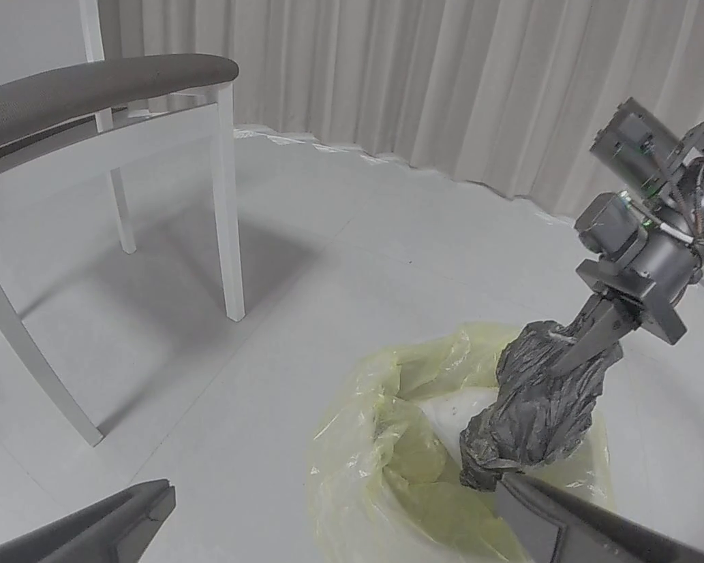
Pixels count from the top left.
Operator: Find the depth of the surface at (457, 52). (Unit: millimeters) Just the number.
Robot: 1137
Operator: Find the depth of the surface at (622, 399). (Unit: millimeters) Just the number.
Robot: 625
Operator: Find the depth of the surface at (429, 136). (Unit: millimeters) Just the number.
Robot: 1327
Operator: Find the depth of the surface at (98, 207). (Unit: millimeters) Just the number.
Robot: 908
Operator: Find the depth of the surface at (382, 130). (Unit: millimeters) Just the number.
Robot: 1379
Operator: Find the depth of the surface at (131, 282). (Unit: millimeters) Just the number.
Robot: 681
